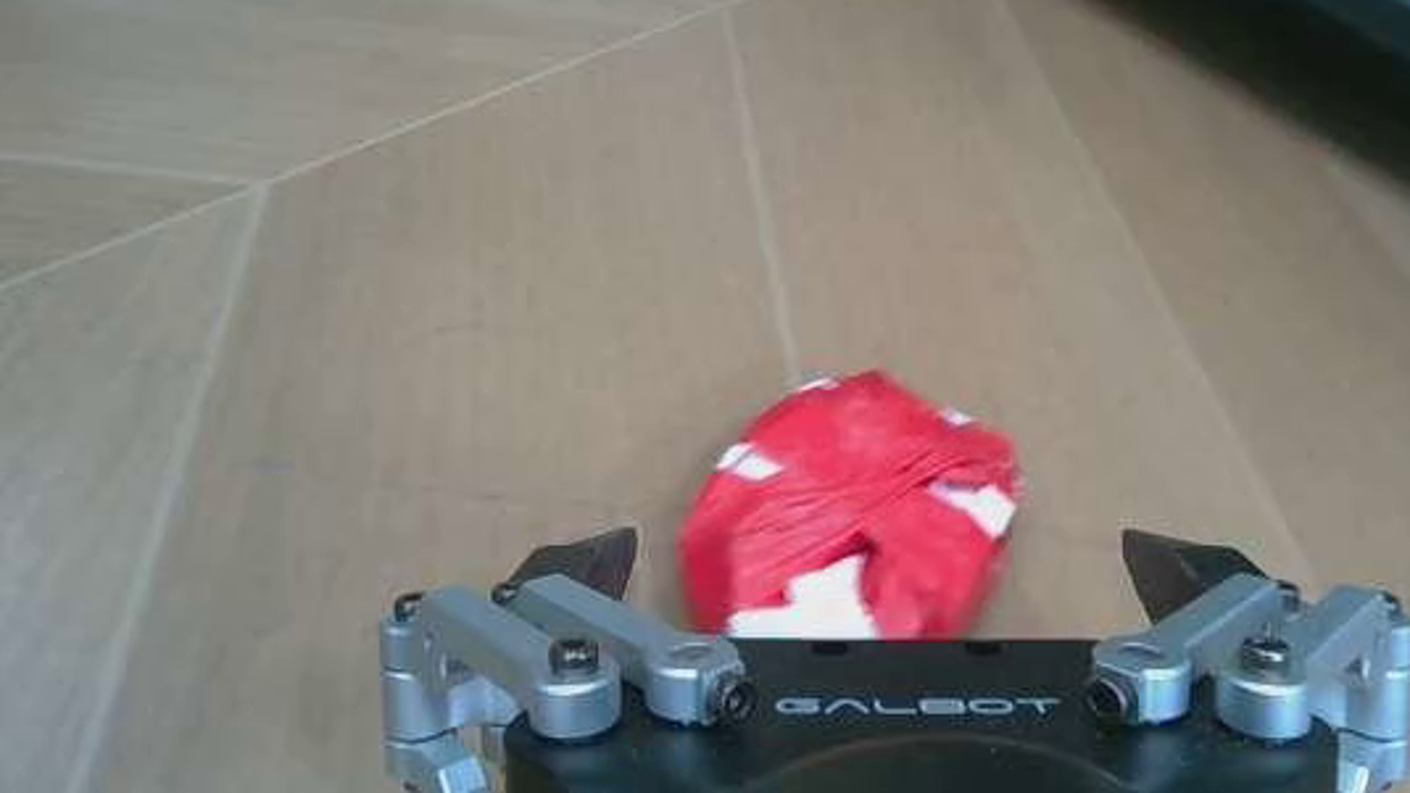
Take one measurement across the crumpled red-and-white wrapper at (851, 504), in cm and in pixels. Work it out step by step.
Physical size ≈ 7.1 cm
Endpoints: (698, 500), (1016, 509)
Apparent size = √((1016 − 698)² + (509 − 500)²) = 318 px
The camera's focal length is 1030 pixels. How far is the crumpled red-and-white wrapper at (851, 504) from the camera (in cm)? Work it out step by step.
Depth = focal length × physical size / apparent size = 1030 × 7.1 / 318 = 23.0 cm
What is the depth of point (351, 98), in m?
0.309
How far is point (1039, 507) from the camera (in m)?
0.274
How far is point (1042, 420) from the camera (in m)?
0.298
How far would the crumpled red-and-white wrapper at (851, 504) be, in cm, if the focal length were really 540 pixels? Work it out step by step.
Depth = focal length × physical size / apparent size = 540 × 7.1 / 318 = 12.1 cm
